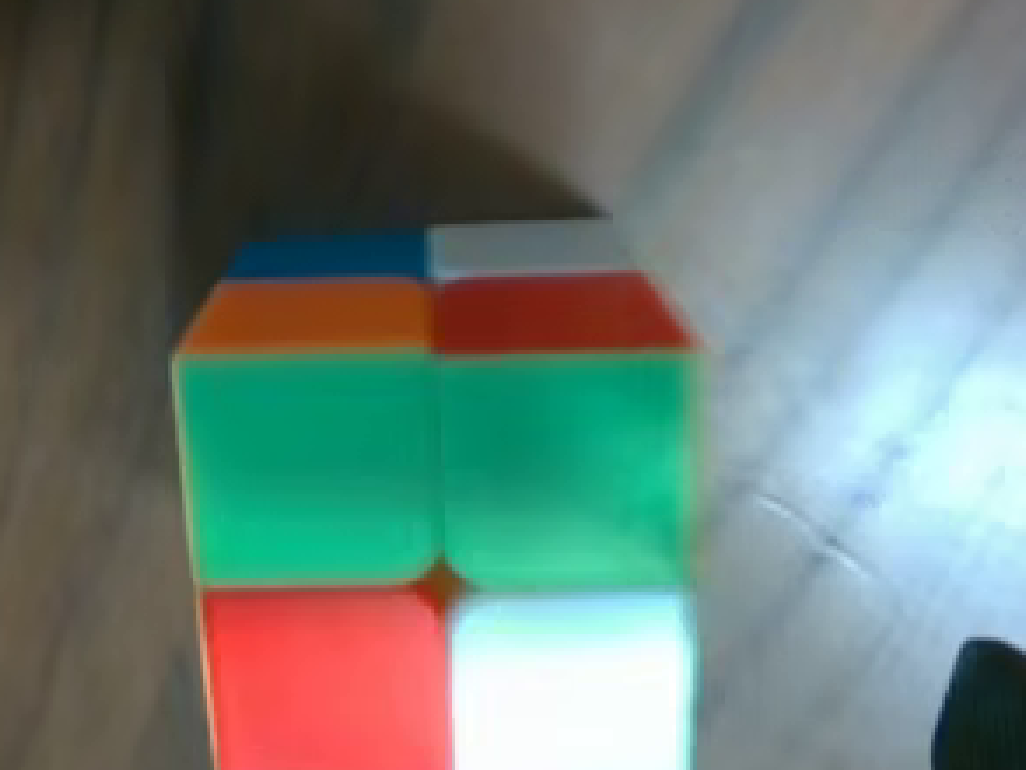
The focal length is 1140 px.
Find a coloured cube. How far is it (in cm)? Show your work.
Position in the image: (432, 379)
Edge pixels: (187, 505), (695, 505)
Span in the image = 695 - 187 = 508 px
Physical span ~ 4.8 cm
Distance from the camera = focal length * physical span / span in the image = 1140 * 4.8 / 508 = 10.8 cm
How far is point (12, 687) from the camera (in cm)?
17.8
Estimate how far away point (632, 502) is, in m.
0.107
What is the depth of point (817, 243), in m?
0.151
